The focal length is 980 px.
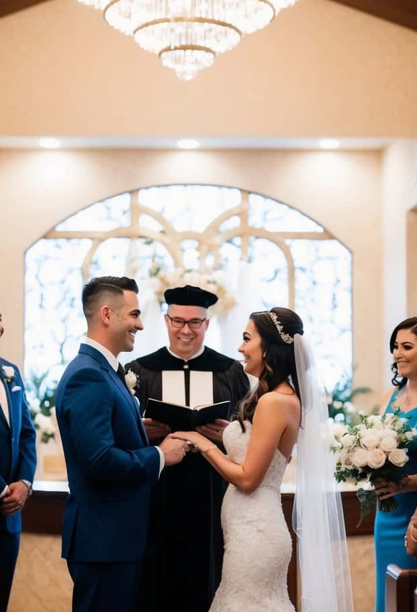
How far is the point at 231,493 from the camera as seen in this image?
169 inches

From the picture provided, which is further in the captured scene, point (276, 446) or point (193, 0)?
point (193, 0)

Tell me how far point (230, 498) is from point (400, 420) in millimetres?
898

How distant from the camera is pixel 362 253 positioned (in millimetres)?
10264

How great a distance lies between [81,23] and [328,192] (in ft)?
10.2

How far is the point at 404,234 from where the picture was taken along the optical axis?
30.5ft

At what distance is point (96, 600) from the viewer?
4040 millimetres

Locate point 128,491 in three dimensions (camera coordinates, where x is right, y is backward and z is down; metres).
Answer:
(-0.33, -4.10, 0.78)

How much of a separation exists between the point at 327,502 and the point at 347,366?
5.61 meters

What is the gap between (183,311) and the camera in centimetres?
517

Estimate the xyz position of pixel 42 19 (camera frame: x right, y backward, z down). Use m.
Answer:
(-1.50, -8.82, -2.58)

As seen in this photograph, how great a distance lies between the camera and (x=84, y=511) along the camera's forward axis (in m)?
4.06

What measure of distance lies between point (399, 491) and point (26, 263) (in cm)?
641

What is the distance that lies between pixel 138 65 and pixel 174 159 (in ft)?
5.27

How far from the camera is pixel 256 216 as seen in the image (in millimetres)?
10325

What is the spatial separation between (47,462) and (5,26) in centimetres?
419

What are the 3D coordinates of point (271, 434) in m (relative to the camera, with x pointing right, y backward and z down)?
(0.26, -4.13, 0.54)

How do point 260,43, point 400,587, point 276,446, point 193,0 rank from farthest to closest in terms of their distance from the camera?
1. point 260,43
2. point 193,0
3. point 276,446
4. point 400,587

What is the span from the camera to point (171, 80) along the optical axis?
8.74 metres

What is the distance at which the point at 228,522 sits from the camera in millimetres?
4276

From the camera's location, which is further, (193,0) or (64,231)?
(64,231)

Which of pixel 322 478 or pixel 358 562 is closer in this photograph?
pixel 322 478

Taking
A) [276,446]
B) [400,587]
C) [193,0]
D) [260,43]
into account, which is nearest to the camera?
[400,587]
